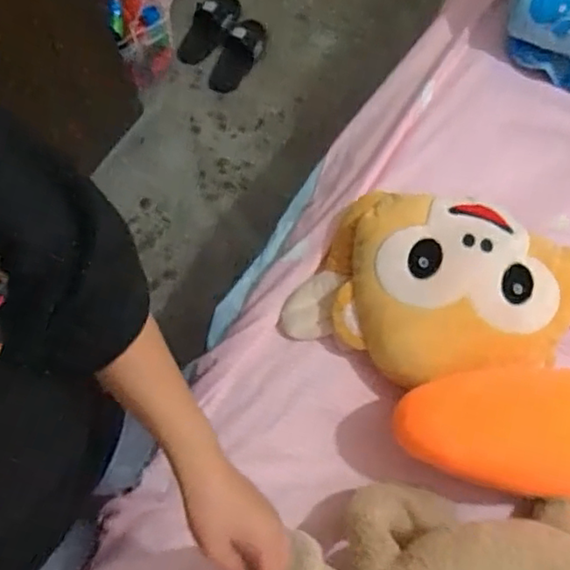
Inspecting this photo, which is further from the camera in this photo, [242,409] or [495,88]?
[495,88]

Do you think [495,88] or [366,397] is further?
[495,88]

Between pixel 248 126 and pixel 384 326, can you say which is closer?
pixel 384 326

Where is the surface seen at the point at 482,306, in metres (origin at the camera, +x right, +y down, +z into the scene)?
(0.252, 0.027, 0.745)

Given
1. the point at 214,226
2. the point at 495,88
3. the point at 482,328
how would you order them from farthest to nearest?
the point at 214,226 > the point at 495,88 > the point at 482,328

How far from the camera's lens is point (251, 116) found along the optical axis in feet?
5.472

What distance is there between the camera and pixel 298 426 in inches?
31.82

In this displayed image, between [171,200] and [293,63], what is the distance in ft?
1.851

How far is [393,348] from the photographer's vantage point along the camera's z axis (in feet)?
2.497

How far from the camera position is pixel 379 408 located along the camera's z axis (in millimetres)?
800

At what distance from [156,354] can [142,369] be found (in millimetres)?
15

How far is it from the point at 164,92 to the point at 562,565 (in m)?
1.500

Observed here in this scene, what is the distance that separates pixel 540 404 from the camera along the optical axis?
2.166ft

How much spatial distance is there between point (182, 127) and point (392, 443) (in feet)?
3.825

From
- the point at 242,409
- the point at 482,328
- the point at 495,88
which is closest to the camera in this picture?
the point at 482,328

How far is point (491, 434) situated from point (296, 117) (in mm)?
1203

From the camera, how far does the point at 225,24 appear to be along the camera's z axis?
5.670ft

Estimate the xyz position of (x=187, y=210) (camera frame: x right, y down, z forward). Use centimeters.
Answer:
(-26.3, -20.0, 162.3)

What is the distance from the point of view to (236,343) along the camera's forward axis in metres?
0.866

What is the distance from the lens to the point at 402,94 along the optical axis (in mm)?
1010

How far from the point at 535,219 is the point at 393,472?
0.435 meters

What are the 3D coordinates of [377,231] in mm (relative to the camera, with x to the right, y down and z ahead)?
(124, -70, 788)

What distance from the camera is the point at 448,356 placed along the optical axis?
73.7cm
